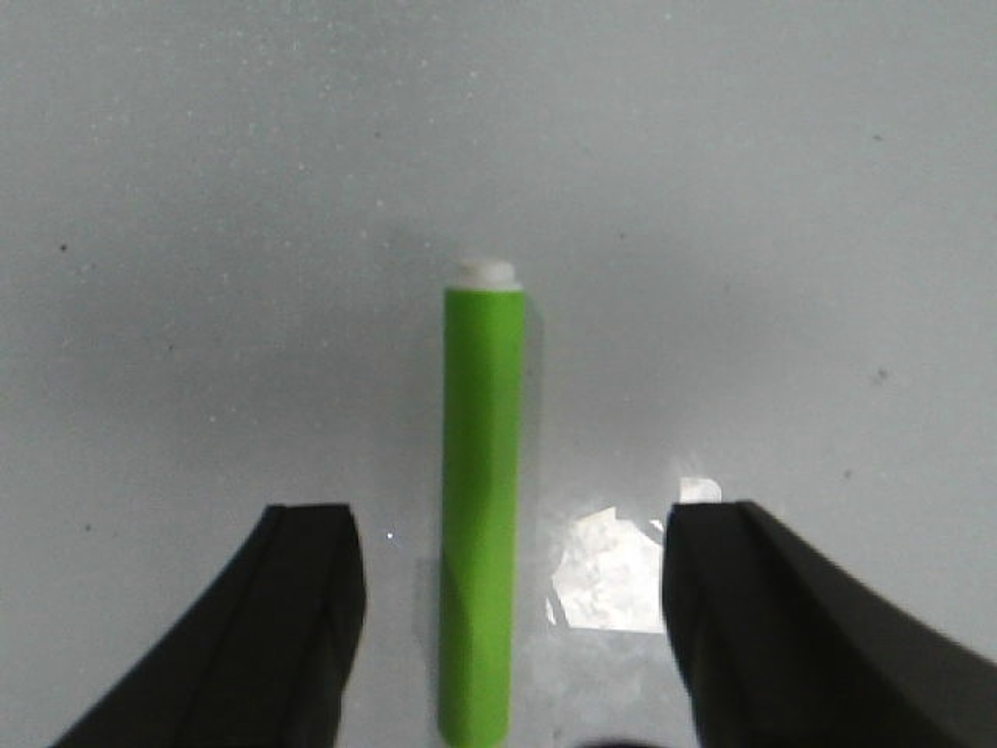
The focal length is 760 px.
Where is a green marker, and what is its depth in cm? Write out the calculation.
Pixel: (483, 338)
Opposite edges: (442, 503), (514, 505)
Size in the image = √((514 − 442)² + (505 − 503)²) = 72 px
Real size ≈ 1.5 cm
Distance from the camera = focal length × real size / size in the image = 760 × 1.5 / 72 = 15.8 cm
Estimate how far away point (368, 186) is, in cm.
15.7
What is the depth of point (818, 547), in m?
0.165
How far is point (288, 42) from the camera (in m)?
0.154
